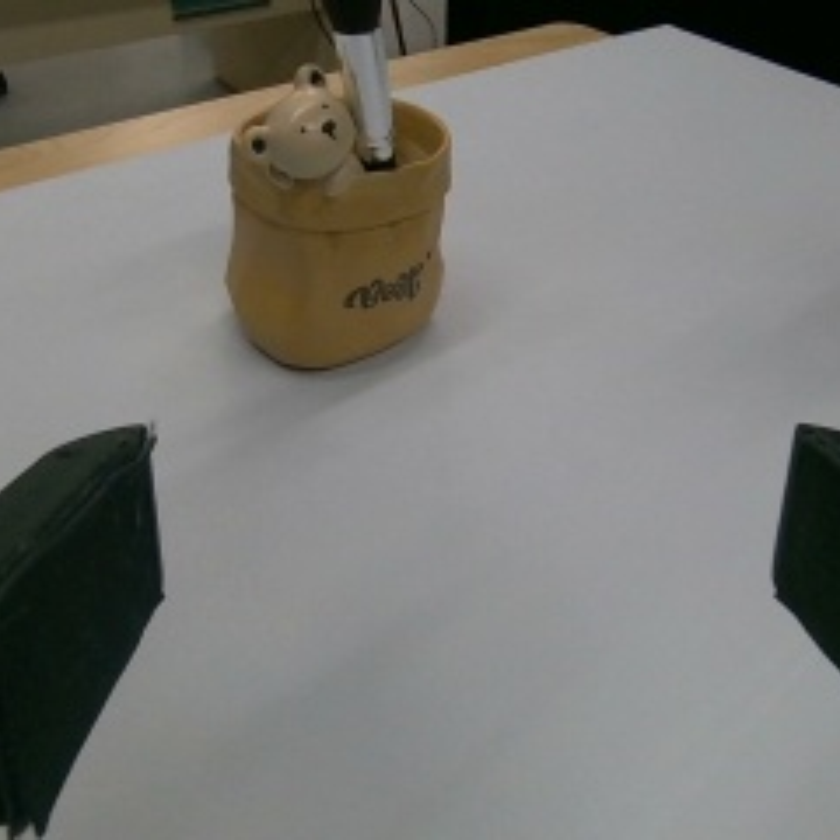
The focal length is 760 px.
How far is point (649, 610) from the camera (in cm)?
22.2
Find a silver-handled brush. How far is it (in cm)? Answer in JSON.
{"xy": [358, 68], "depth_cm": 22.0}
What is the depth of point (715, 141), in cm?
46.8
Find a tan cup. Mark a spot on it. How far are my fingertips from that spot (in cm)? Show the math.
Where the fingertips would meet: pixel (454, 470), depth ≈ 11.4 cm
Tan cup: pixel (341, 246), depth ≈ 25.6 cm
Ahead = object depth - fingertip depth = 25.6 - 11.4 = 14.2 cm
Right of the fingertips ≈ -2.6 cm
Down from the fingertips ≈ -6.6 cm
Straight-line distance = sqrt(ahead^2 + right^2 + down^2) = sqrt(14.2^2 + (-2.6)^2 + (-6.6)^2) = 15.9 cm
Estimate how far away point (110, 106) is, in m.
1.924
